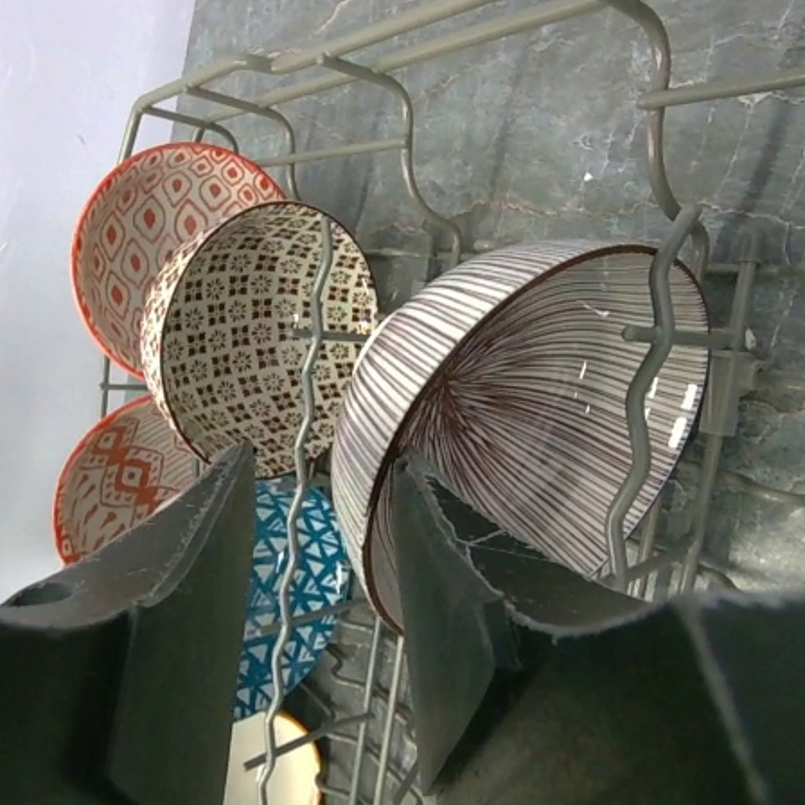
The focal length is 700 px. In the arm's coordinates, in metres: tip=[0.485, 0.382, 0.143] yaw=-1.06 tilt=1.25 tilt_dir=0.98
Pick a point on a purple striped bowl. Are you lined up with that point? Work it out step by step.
Purple striped bowl: at (500, 372)
Spot straight below the gripper: (346, 467)
Error right in the picture ~ -0.017 m (measured parallel to the ground, though from here the point appears right of the landing spot)
Error up in the picture ~ 0.029 m
Picture right, in the arm's axes = (cos(yaw), sin(yaw)) = (cos(-1.06), sin(-1.06)) = (0.489, -0.872)
Picture up, in the arm's axes = (-sin(yaw), cos(yaw)) = (0.872, 0.489)
Move = error right * picture right + error up * picture up = -0.017 * (0.489, -0.872) + 0.029 * (0.872, 0.489) = (0.017, 0.029) m
Goal = tip + move = (0.485, 0.382) + (0.017, 0.029) = (0.502, 0.411) m
Distance to move = sqrt(0.017**2 + 0.029**2) = 0.034 m
Lined up (within 0.02 m)? 0.034 >= 0.02, so no
